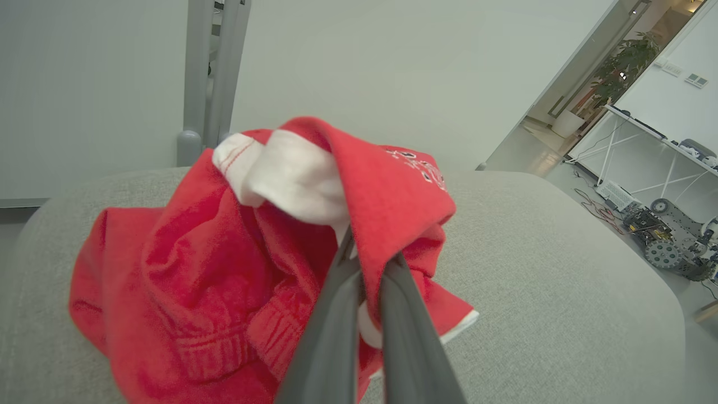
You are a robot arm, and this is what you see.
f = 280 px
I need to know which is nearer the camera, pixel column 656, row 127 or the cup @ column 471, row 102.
can't see any cup
